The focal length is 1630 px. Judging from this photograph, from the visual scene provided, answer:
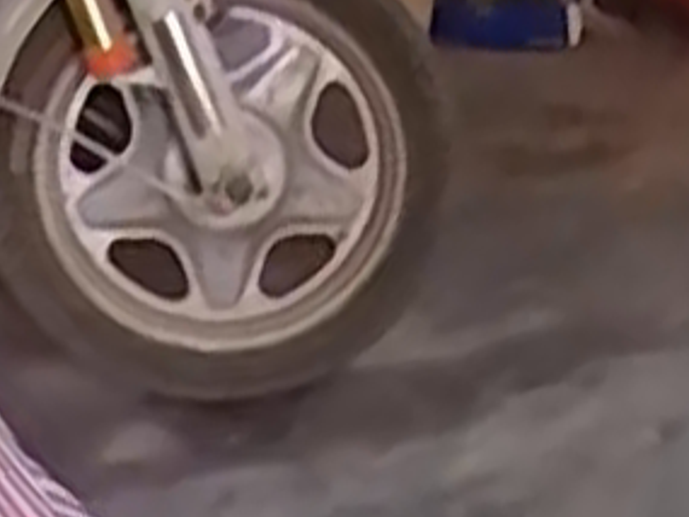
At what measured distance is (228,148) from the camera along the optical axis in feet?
4.493

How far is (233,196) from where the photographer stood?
4.517ft

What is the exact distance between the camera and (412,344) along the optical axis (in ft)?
5.102

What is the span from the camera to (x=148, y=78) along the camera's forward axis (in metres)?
1.362

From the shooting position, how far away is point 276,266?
153.7 cm

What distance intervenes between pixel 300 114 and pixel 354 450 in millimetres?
302

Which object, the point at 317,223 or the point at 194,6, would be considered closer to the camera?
the point at 194,6

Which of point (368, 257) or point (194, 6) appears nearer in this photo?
point (194, 6)

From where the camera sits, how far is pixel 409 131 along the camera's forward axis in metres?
1.462

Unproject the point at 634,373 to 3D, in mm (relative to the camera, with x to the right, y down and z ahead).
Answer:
(271, 107, 1502)

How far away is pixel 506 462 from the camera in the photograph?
1381mm

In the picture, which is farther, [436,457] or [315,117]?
[315,117]

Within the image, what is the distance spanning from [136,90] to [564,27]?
119.1 centimetres

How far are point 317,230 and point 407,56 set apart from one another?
181 mm

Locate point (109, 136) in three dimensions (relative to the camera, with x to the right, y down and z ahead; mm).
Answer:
(-202, -105, 1441)

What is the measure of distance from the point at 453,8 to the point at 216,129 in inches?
48.86

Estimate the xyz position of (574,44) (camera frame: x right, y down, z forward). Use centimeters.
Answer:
(34.8, -32.5, 246.3)

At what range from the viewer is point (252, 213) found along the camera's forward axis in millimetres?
1428

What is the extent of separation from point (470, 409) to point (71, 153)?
402 mm

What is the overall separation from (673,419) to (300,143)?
42.1cm

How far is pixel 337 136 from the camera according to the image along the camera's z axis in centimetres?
149.5
